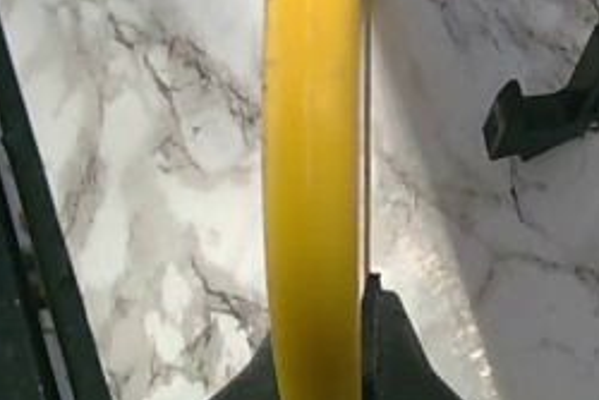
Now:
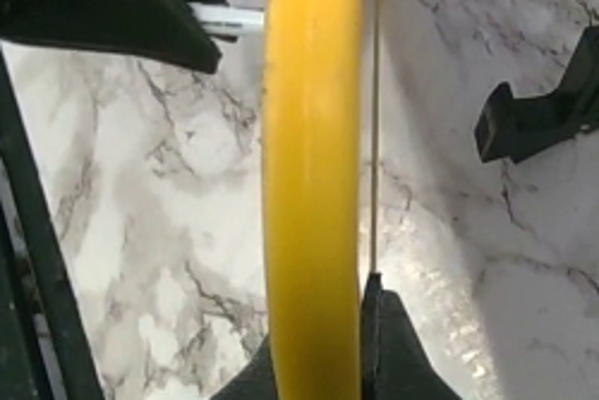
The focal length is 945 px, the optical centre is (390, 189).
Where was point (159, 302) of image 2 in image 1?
[164, 299]
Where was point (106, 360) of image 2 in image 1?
[112, 356]
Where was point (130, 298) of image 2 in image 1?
[136, 294]
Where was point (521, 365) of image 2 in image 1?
[529, 364]
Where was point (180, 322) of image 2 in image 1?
[186, 318]
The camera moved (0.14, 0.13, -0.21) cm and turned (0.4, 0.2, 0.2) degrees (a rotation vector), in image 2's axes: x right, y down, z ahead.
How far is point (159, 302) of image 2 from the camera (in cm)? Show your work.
In image 1: (164, 299)
Lens distortion: small
Without the rotation = (164, 299) rotated by (-0.4, -0.2, -0.2) degrees = (161, 307)
Disparity in y = 307 - 302 = 5 px, too small to triangulate
Depth ≈ 39.4 cm
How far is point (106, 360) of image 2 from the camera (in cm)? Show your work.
In image 1: (112, 356)
Lens distortion: small
Without the rotation = (112, 356) rotated by (-0.4, -0.2, -0.2) degrees = (109, 364)
Disparity in y = 364 - 360 = 4 px, too small to triangulate
Depth ≈ 40.0 cm
